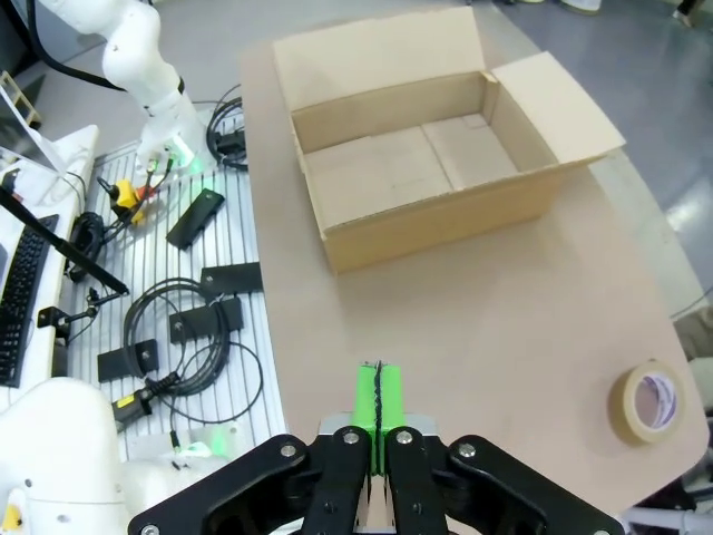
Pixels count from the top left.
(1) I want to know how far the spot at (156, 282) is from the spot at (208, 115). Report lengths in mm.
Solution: 482
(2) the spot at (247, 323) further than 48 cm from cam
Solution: Yes
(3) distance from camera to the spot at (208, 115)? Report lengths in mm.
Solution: 976
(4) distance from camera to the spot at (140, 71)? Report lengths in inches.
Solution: 24.3
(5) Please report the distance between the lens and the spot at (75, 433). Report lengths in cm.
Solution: 27.9
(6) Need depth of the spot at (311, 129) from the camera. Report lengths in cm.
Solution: 65.4
